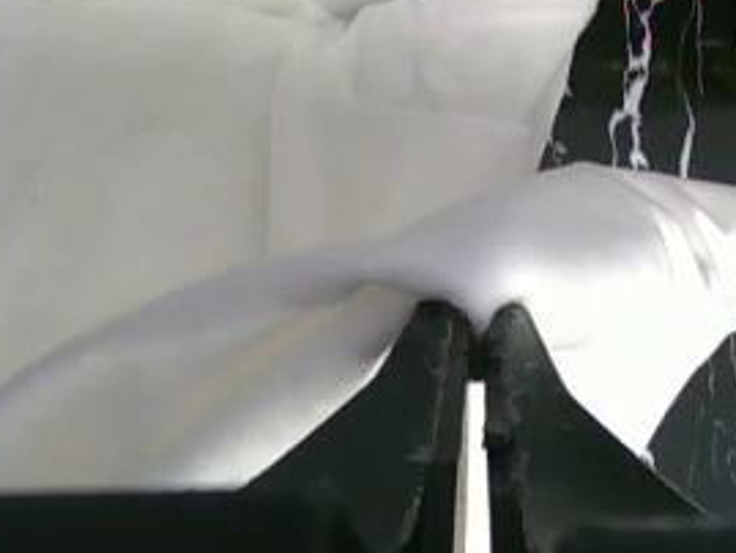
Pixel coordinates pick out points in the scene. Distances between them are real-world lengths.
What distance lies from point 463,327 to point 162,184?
168mm

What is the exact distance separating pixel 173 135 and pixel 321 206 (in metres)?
0.050

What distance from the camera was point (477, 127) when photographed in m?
0.356

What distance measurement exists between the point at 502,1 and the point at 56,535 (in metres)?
0.337

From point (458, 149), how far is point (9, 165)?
0.478 feet

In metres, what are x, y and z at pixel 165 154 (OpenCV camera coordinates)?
(-0.052, -0.032, 0.285)

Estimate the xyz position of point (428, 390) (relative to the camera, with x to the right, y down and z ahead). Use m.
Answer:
(0.006, 0.011, 0.107)

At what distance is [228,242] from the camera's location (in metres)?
0.296

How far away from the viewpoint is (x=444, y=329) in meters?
0.128

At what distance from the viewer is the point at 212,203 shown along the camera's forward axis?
29.3cm

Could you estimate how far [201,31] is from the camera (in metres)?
0.286

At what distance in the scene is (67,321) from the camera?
0.270m

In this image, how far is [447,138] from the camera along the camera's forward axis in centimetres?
34.8

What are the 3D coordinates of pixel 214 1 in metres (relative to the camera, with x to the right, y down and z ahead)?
(-0.041, -0.074, 0.288)

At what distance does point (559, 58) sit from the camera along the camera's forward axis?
375 mm

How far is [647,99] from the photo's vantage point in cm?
43.3

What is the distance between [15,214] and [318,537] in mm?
242
